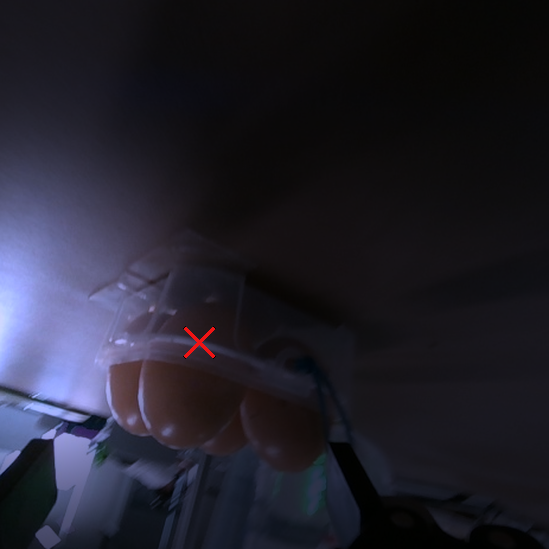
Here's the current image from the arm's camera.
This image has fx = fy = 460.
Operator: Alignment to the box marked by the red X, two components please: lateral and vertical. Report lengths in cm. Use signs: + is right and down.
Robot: 0.1, -3.8
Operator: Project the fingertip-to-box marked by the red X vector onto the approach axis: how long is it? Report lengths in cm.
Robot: 0.6
